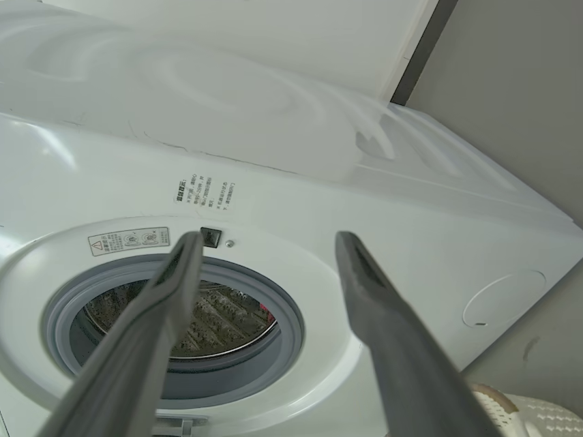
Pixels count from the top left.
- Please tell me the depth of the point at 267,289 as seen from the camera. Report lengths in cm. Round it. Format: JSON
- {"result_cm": 41}
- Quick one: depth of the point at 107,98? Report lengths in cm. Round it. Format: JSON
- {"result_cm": 30}
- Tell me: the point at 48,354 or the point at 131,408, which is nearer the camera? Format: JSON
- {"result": "point at 131,408"}
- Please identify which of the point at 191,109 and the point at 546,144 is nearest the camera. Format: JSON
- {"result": "point at 191,109"}
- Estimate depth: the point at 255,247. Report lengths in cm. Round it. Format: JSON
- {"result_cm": 37}
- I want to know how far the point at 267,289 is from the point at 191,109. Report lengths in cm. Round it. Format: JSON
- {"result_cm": 22}
